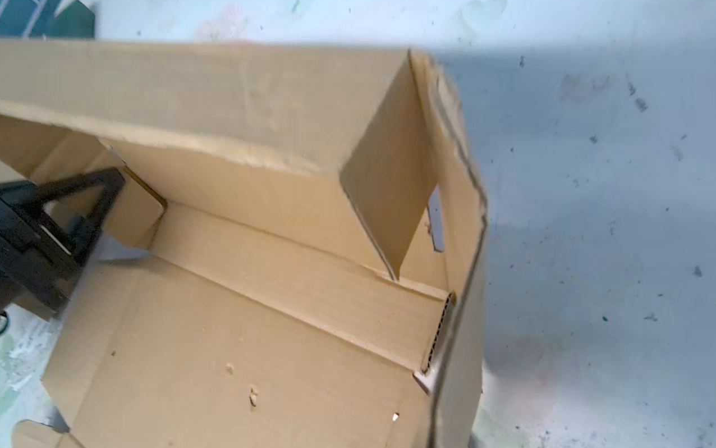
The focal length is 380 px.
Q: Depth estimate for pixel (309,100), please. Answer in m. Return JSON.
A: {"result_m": 0.117}
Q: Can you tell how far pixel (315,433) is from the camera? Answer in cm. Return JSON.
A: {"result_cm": 23.9}
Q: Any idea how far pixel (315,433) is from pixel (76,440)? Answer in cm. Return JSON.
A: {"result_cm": 23.1}
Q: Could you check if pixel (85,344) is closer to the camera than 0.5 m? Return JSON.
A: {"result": true}
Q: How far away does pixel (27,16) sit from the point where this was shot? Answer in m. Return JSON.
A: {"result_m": 0.687}
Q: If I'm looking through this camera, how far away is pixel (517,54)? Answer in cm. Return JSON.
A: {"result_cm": 29.6}
